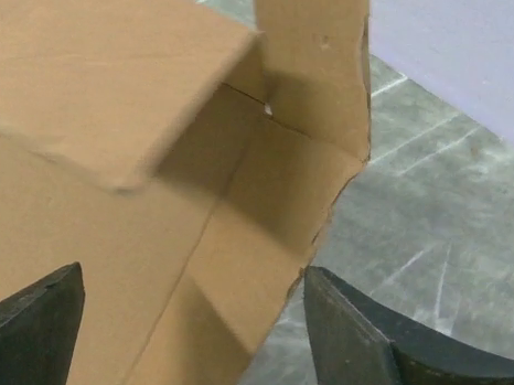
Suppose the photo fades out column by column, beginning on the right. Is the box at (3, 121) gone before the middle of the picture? no
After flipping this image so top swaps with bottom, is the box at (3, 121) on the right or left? left
